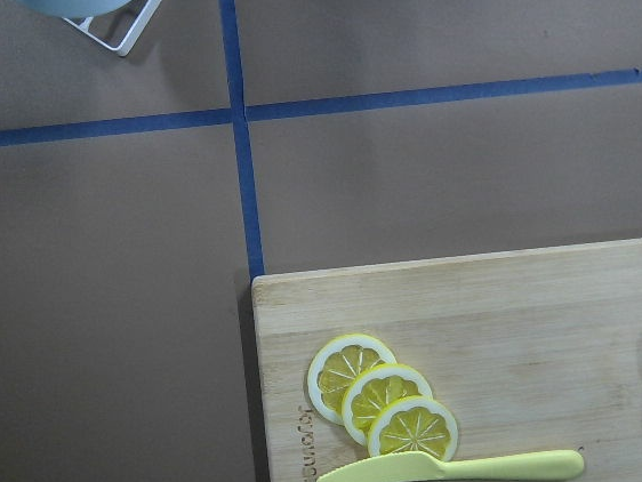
I'm wondering how far the spot at (x=120, y=229) is from the spot at (x=486, y=370).
(a) 25.3 centimeters
(b) 17.3 centimeters
-> (a) 25.3 centimeters
Say the depth of the spot at (x=120, y=229).
(a) 16.6 centimeters
(b) 34.0 centimeters
-> (b) 34.0 centimeters
How far does the spot at (x=142, y=184) lie from the point of view of this shot?
(a) 33.9 centimeters
(b) 21.6 centimeters
-> (a) 33.9 centimeters
Can you tell how far the spot at (x=390, y=332) is from the camera?
(a) 18.8 centimeters
(b) 112.4 centimeters
(c) 61.9 centimeters
(d) 34.1 centimeters
-> (d) 34.1 centimeters
